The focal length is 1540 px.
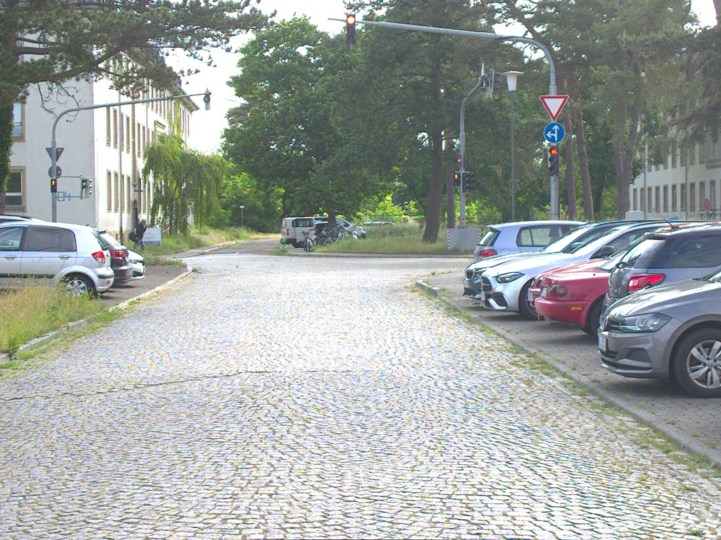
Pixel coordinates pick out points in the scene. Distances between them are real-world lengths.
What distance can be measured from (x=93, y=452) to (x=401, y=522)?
312cm

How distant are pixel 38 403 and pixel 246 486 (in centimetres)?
476

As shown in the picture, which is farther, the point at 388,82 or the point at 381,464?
the point at 388,82

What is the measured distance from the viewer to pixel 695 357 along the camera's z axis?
1337 cm

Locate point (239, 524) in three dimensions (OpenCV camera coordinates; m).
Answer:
(-0.59, 1.25, 7.60)

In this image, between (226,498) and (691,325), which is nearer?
(226,498)

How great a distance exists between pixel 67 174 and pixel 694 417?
188ft

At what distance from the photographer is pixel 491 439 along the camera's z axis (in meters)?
10.8

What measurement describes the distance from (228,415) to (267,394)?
4.20 ft

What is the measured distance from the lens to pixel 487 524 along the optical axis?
762 centimetres

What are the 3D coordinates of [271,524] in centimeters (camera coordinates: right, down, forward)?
(-44, 126, 770)

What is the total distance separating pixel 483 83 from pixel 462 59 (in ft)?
27.4

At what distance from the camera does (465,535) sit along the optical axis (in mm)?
7416

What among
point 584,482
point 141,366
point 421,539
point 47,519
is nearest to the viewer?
point 421,539

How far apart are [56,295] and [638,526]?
18.1 meters

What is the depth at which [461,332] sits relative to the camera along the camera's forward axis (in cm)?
2122

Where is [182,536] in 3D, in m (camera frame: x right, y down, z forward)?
(-0.85, 1.27, 7.40)

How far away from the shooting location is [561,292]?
19.4 m

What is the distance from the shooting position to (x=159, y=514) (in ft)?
26.2

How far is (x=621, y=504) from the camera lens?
8412 millimetres

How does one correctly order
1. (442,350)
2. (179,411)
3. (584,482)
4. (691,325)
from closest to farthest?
(584,482)
(179,411)
(691,325)
(442,350)

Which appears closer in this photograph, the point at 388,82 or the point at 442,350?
the point at 442,350

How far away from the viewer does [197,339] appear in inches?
772
